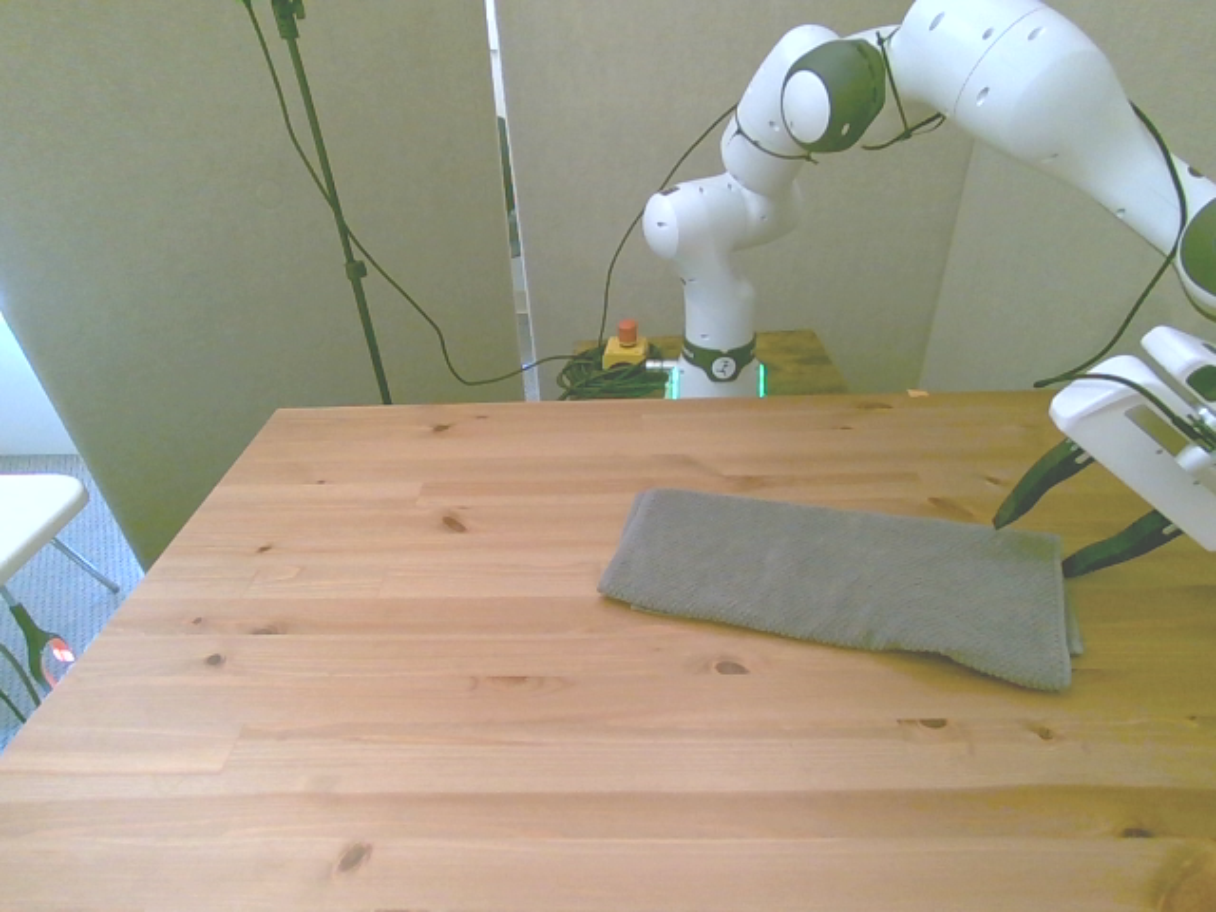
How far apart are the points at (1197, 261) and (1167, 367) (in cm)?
8.6
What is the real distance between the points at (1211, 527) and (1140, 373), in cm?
16.4
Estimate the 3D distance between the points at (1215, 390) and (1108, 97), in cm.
27.1
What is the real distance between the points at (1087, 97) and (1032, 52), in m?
0.060
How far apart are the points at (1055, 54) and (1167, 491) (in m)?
0.372
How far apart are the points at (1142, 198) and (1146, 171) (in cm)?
2.3
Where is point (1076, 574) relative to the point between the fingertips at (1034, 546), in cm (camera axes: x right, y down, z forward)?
3.4, 2.5, -0.6
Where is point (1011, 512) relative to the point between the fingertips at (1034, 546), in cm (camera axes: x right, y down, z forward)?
-3.3, -3.3, -2.3
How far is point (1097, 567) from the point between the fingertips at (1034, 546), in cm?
5.2
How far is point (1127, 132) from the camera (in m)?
0.655
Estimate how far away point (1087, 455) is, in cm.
60.9
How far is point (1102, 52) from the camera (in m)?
0.617
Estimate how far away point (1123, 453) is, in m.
0.595
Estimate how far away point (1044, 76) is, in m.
0.620
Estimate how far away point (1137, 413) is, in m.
0.580
